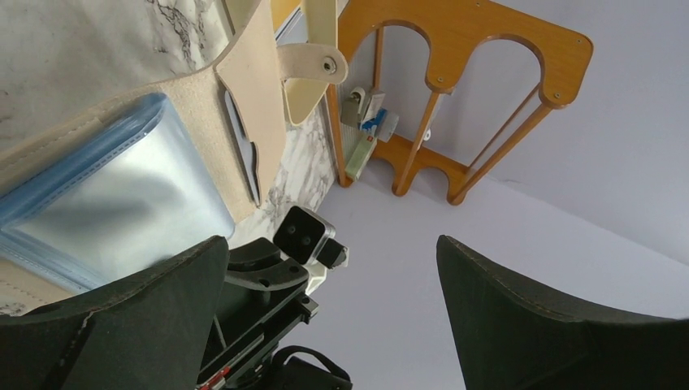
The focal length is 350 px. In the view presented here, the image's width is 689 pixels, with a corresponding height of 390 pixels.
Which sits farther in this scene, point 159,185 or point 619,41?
point 619,41

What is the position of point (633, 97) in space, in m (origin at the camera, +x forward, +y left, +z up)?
(0.576, -0.473, 0.168)

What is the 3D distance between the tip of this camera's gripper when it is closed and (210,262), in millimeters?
48

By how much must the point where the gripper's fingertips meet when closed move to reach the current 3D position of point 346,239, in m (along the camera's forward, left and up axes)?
(0.720, -0.004, -0.080)

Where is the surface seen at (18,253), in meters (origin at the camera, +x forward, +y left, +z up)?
(0.105, 0.100, -0.016)

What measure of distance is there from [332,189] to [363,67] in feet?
1.19

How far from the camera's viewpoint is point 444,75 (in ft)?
1.42

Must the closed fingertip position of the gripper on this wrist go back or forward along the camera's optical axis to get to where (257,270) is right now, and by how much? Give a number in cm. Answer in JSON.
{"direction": "forward", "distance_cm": 10.4}

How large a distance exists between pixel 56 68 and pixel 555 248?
976 mm

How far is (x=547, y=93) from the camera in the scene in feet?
1.38

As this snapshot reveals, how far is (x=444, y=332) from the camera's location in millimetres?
792

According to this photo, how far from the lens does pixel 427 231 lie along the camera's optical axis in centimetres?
87.8

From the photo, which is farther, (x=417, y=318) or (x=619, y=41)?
(x=417, y=318)

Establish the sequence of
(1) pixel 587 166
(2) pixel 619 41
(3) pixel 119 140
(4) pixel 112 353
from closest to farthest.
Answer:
(4) pixel 112 353 → (3) pixel 119 140 → (2) pixel 619 41 → (1) pixel 587 166

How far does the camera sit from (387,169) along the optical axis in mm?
941

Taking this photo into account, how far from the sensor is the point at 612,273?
84.5 cm

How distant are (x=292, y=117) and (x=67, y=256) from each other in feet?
0.94

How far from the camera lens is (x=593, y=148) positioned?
698mm

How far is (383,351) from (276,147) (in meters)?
0.68

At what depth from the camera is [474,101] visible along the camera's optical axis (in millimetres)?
728

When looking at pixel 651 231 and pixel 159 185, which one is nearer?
pixel 159 185

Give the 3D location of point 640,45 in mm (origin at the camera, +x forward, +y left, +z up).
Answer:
(506, -425, 224)

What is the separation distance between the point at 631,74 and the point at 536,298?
25.69 inches

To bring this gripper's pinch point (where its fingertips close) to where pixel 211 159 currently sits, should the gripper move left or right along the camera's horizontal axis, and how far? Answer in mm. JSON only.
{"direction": "left", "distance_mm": 55}

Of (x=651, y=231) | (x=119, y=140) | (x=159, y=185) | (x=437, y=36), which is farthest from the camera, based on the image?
(x=651, y=231)

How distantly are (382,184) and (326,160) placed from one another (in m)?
0.24

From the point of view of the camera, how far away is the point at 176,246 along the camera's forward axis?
0.16 meters
